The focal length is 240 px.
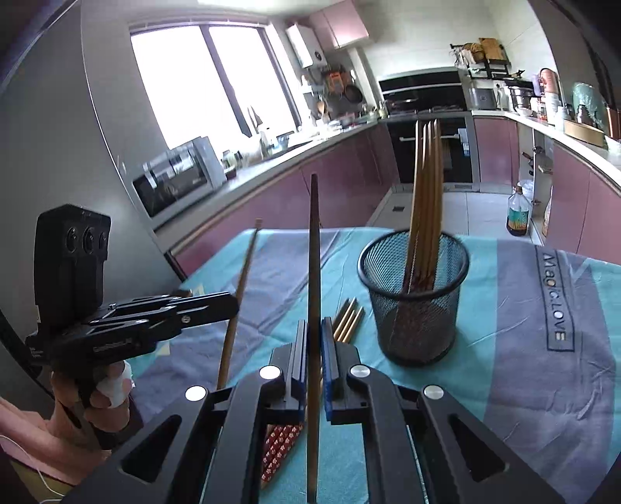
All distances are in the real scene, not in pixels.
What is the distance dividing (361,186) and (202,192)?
120.4 cm

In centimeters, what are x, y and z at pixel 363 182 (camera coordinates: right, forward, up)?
(39.1, 170.5, 66.1)

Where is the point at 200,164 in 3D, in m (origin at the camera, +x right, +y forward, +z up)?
(-0.448, 0.812, 0.420)

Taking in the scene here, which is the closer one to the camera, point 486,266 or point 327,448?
point 327,448

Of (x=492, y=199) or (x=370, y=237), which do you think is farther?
(x=492, y=199)

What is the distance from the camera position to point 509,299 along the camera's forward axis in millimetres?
196

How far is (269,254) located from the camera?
0.444 meters

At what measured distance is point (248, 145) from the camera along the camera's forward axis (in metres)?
1.394

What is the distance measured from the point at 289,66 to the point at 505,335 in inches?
101.16

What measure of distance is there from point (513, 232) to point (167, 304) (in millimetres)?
1852

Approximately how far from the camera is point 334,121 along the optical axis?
1838 mm

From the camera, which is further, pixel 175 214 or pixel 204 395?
pixel 175 214

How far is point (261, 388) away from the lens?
0.068 metres

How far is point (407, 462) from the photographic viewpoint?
0.039 meters

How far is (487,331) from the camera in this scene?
184 millimetres

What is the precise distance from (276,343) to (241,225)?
639 millimetres

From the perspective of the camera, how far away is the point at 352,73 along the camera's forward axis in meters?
2.038

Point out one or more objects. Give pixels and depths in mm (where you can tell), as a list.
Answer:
- light wooden chopstick (244, 275)
- darker chopstick (314, 271)
- black mesh cup (413, 295)
- floor (488, 216): 1460 mm
